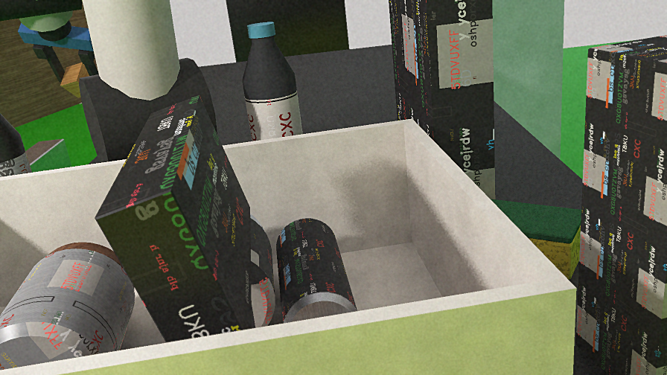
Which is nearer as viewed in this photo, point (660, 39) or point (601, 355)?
point (660, 39)

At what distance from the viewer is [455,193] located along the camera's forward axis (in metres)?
0.410

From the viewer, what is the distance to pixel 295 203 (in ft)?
1.824

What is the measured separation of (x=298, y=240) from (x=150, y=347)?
235 mm

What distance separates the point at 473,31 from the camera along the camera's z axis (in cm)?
53.1

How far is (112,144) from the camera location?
614mm

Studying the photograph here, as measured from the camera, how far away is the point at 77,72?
1.110 metres

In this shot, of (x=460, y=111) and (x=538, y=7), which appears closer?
(x=460, y=111)

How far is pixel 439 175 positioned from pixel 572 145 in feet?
8.362

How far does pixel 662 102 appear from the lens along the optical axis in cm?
30.2

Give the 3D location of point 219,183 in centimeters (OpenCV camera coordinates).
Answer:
(-7.1, -0.3, 38.6)

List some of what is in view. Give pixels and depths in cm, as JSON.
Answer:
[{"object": "jar", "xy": [68, 308], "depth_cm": 39.1}, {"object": "box", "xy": [182, 226], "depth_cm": 28.0}, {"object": "can", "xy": [311, 272], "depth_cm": 44.3}]

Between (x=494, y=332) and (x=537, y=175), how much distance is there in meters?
0.468

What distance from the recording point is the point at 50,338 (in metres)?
0.369

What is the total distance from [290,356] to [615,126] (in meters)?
0.216

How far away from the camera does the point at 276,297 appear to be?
51.9 centimetres

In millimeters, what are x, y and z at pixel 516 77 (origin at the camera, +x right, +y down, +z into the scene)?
(596, -359, 2010)

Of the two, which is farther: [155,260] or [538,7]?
[538,7]
